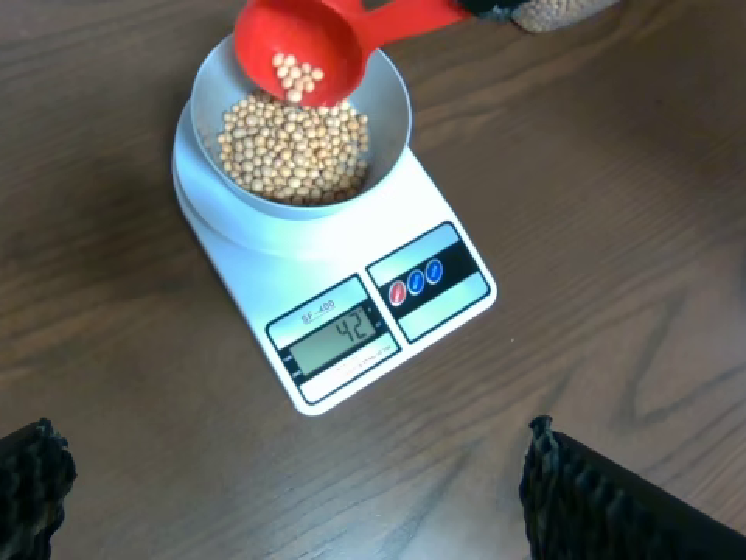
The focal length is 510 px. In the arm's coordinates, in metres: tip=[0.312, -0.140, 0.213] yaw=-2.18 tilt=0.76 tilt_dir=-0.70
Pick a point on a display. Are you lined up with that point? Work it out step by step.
Display: pixel (350, 329)
Spot straight below the gripper: (264, 443)
Error right in the picture ~ 0.050 m
Error up in the picture ~ 0.069 m
Picture right, in the arm's axes = (cos(yaw), sin(yaw)) = (cos(-2.18), sin(-2.18)) = (-0.572, -0.820)
Picture up, in the arm's axes = (-sin(yaw), cos(yaw)) = (0.820, -0.572)
Move = error right * picture right + error up * picture up = 0.050 * (-0.572, -0.820) + 0.069 * (0.820, -0.572) = (0.028, -0.080) m
New position = tip + move = (0.312, -0.140) + (0.028, -0.080) = (0.340, -0.220) m
Length of the move = sqrt(0.028**2 + (-0.080)**2) = 0.085 m
Lined up (within 0.02 m)? 0.085 >= 0.02, so no
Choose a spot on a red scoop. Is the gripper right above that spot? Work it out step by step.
Red scoop: pixel (325, 31)
Spot straight below the gripper: (264, 443)
Error right in the picture ~ 0.019 m
Error up in the picture ~ 0.188 m
Picture right, in the arm's axes = (cos(yaw), sin(yaw)) = (cos(-2.18), sin(-2.18)) = (-0.572, -0.820)
Picture up, in the arm's axes = (-sin(yaw), cos(yaw)) = (0.820, -0.572)
Move = error right * picture right + error up * picture up = 0.019 * (-0.572, -0.820) + 0.188 * (0.820, -0.572) = (0.143, -0.123) m
New position = tip + move = (0.312, -0.140) + (0.143, -0.123) = (0.455, -0.263) m
Length of the move = sqrt(0.143**2 + (-0.123)**2) = 0.189 m
Lined up (within 0.02 m)? 0.189 >= 0.02, so no
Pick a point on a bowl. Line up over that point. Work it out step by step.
Bowl: pixel (381, 100)
Spot straight below the gripper: (264, 443)
Error right in the picture ~ 0.061 m
Error up in the picture ~ 0.196 m
Picture right, in the arm's axes = (cos(yaw), sin(yaw)) = (cos(-2.18), sin(-2.18)) = (-0.572, -0.820)
Picture up, in the arm's axes = (-sin(yaw), cos(yaw)) = (0.820, -0.572)
Move = error right * picture right + error up * picture up = 0.061 * (-0.572, -0.820) + 0.196 * (0.820, -0.572) = (0.126, -0.162) m
New position = tip + move = (0.312, -0.140) + (0.126, -0.162) = (0.438, -0.302) m
Length of the move = sqrt(0.126**2 + (-0.162)**2) = 0.205 m
Lined up before the move (within 0.02 m)? 0.205 >= 0.02, so no
